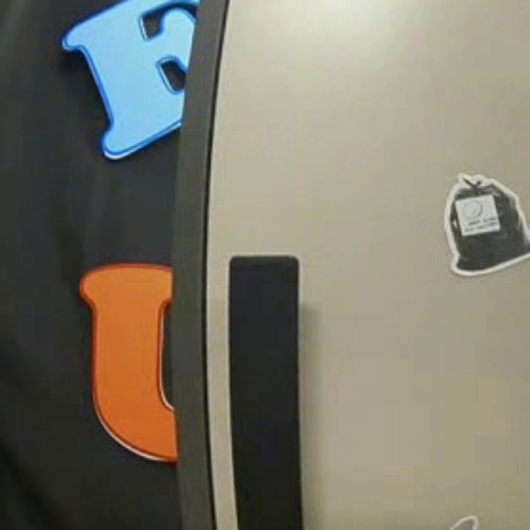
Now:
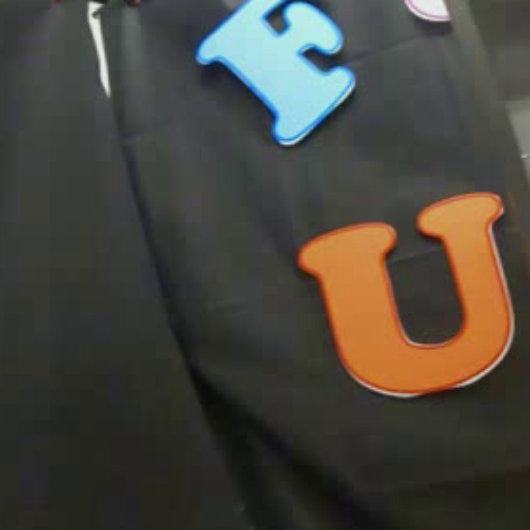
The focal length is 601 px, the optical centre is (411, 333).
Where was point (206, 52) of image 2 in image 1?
[73, 38]
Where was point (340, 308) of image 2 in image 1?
[106, 346]
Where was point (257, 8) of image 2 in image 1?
[139, 5]
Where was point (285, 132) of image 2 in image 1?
[114, 143]
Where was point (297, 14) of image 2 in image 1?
[174, 21]
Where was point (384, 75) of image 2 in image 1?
hidden
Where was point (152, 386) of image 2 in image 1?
out of view
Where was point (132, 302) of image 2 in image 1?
out of view
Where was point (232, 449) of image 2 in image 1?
out of view
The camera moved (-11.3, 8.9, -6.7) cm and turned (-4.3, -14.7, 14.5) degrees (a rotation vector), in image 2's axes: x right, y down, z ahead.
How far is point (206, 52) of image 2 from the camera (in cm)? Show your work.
Match in image 1: (73, 38)
Lens distortion: too large to triangulate
Depth by eye ≈ 95.2 cm
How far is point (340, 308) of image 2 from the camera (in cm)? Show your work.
Match in image 1: (106, 346)
Lens distortion: too large to triangulate
Depth by eye ≈ 95.4 cm
